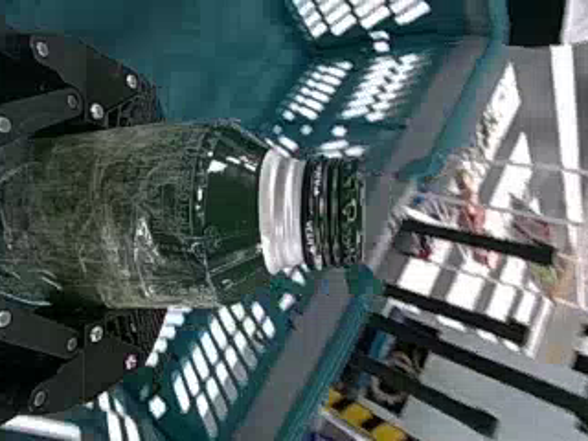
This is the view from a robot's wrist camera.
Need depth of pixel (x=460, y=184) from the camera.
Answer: 1869 mm
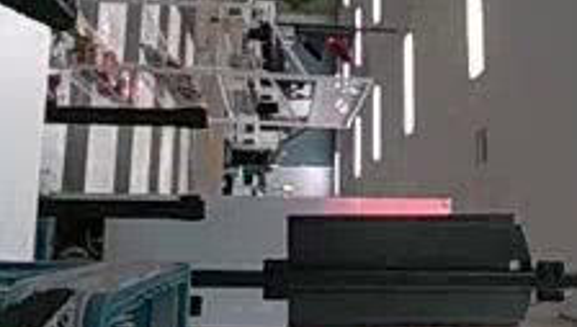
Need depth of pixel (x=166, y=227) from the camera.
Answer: 2403 mm
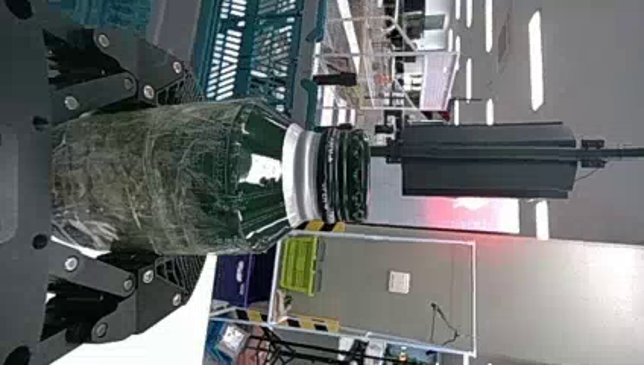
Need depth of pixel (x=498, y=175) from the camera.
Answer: 1432 mm
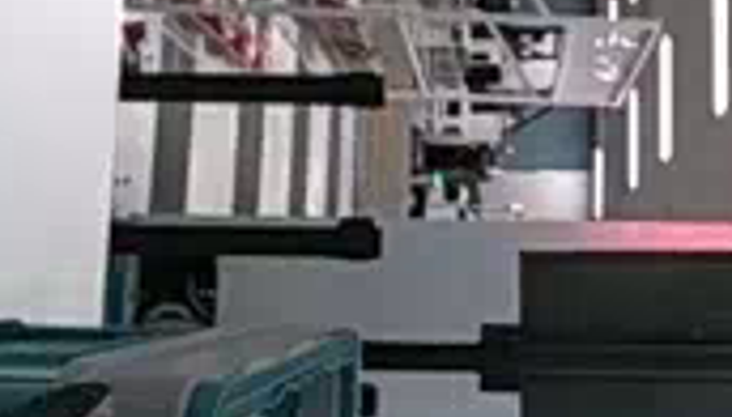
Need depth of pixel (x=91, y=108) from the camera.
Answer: 738 mm
